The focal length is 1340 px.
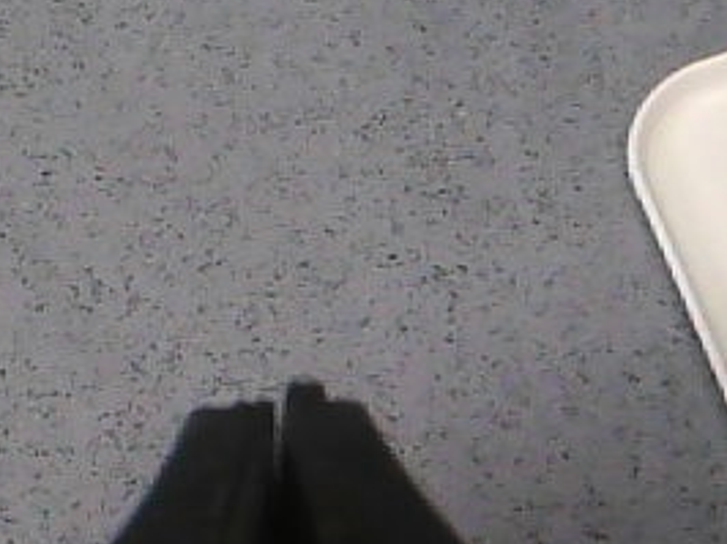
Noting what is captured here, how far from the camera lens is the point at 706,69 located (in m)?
0.444

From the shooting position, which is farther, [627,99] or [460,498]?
[627,99]

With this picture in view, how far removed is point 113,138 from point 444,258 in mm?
138

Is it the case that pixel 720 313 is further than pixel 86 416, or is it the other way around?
pixel 86 416

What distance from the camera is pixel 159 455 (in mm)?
445

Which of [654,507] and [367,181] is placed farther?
[367,181]

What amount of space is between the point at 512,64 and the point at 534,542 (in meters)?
0.167

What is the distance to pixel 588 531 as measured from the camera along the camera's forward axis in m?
0.408

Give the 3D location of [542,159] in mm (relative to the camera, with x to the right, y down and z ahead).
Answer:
(61, -38, 459)

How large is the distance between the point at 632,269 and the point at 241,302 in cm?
13.0

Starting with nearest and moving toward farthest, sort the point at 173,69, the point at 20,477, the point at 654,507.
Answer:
the point at 654,507
the point at 20,477
the point at 173,69

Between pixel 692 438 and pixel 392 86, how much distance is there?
0.162m

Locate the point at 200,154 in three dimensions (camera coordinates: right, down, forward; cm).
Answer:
(-6.0, -4.3, 48.8)

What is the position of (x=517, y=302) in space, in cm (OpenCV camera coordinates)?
(5.0, 1.0, 44.1)

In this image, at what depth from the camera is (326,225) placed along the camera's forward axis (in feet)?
1.529

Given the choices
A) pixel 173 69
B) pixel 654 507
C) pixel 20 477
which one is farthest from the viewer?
pixel 173 69

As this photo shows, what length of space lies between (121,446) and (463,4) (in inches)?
7.88

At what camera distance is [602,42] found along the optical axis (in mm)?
472

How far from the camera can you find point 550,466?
16.45 inches

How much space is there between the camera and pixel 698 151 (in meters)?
0.445

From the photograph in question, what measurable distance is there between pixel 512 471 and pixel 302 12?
0.193 m

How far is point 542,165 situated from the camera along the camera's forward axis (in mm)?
458

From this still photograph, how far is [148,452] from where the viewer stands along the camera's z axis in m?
0.446
